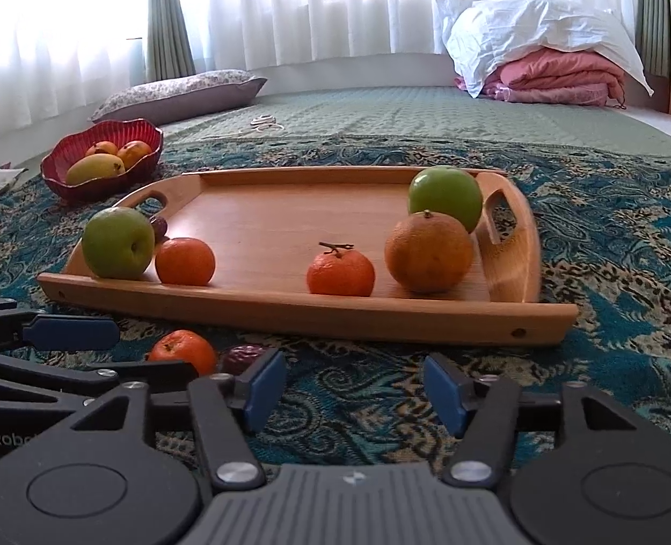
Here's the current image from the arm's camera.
(1) How far does point (248,94) lie from the point of view of this shot, in m?
Solution: approximately 1.35 m
(2) Work out how far point (361,370) is from point (145,113). In m, please.
Solution: approximately 1.42 m
(3) checking depth order, point (304,452) or point (361,370) nearer the camera?
Solution: point (304,452)
(4) Point (145,113) or point (156,72): which one is nearer the camera?
Solution: point (145,113)
(5) Does point (404,21) appear deeper in the image than point (515,277)?
Solution: yes
(6) How far are point (404,21) and point (156,72) from each other, in m?
Solution: approximately 1.11 m
